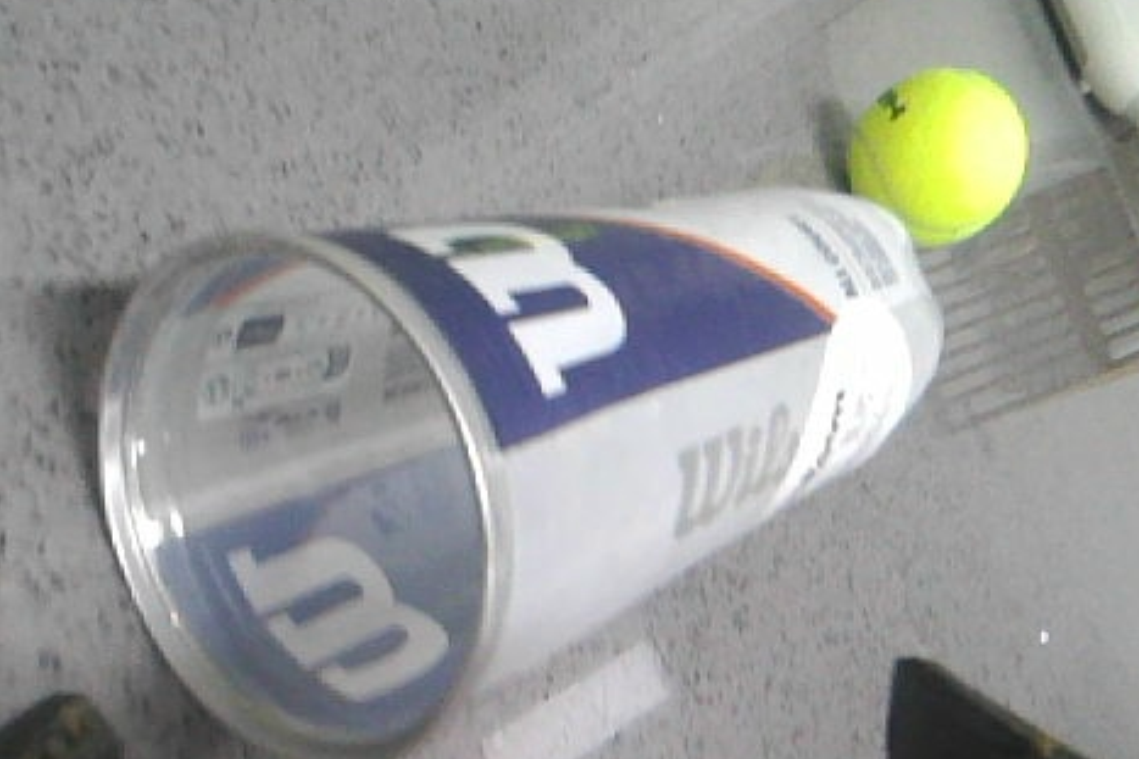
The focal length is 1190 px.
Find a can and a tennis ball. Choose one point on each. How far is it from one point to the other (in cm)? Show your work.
Can: at (408, 452), depth ≈ 24.5 cm
Tennis ball: at (937, 152), depth ≈ 44.7 cm
Difference across the image ≈ 21.6 cm
Depth difference = 44.7 − 24.5 = 20.2 cm
Distance = √(difference across the image² + depth difference²) = √(21.6² + 20.2²) = 29.6 cm
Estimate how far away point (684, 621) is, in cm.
29.7
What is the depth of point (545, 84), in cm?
33.3
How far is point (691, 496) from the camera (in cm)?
19.2
